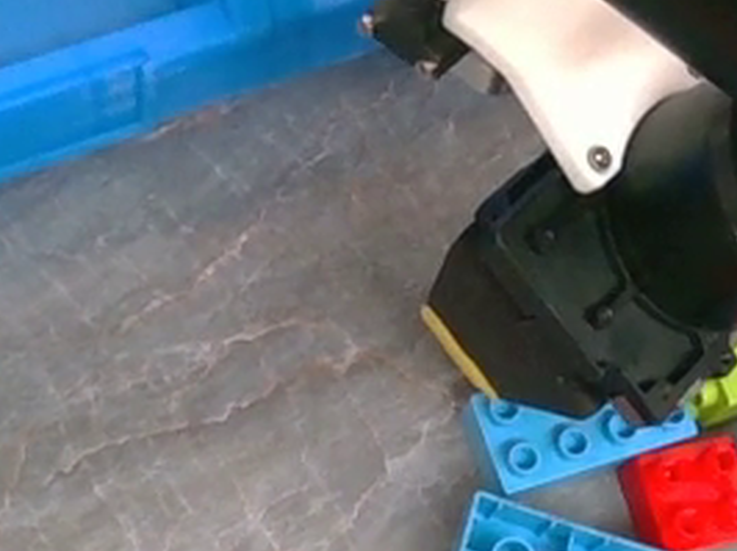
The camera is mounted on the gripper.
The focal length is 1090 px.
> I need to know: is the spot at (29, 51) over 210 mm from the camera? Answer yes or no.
yes
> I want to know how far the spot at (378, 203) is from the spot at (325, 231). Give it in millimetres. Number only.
21
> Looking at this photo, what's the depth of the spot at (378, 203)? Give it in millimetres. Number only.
372
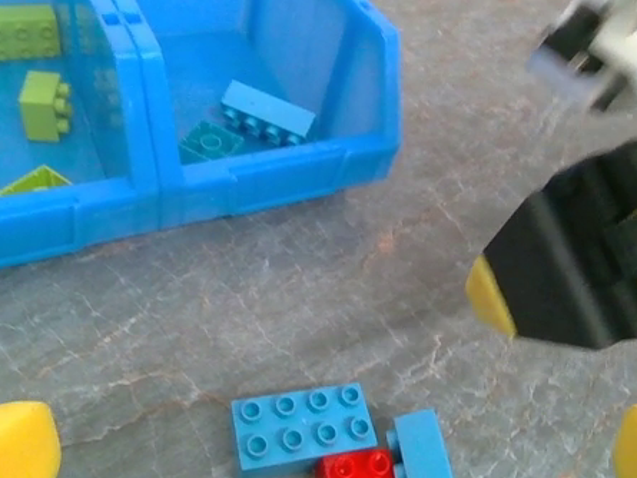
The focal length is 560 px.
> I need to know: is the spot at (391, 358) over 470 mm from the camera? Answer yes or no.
no
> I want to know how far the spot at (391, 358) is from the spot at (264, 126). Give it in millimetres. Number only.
179
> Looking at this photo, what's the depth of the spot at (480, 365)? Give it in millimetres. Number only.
324
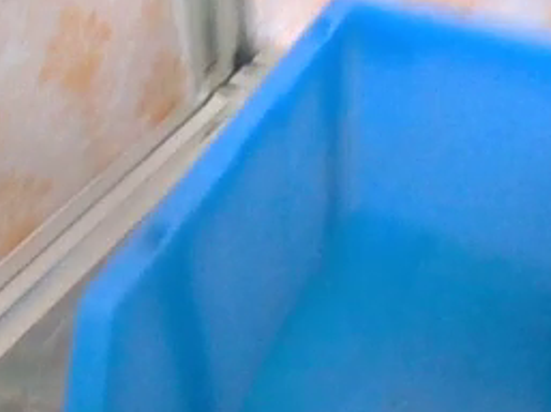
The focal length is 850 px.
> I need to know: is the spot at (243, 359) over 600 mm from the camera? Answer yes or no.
no
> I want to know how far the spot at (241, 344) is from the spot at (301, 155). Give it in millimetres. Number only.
80
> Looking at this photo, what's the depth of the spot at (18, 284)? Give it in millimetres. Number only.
413
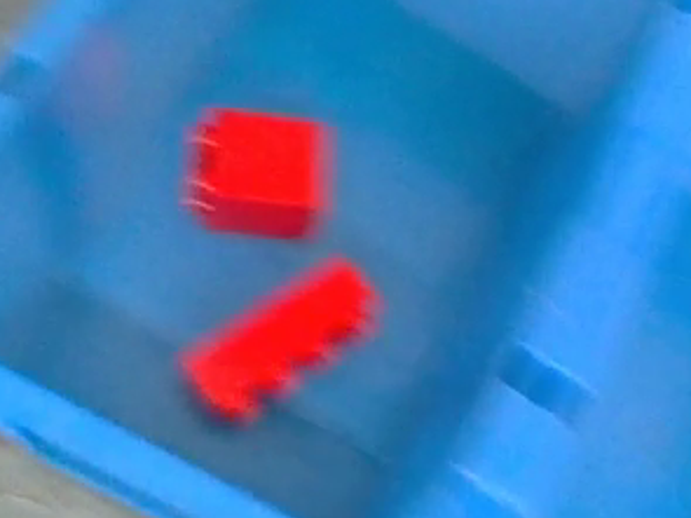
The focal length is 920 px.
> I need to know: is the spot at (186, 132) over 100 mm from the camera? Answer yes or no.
yes
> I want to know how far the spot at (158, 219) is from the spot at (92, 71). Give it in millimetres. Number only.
88
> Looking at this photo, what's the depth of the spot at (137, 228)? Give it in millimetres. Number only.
335
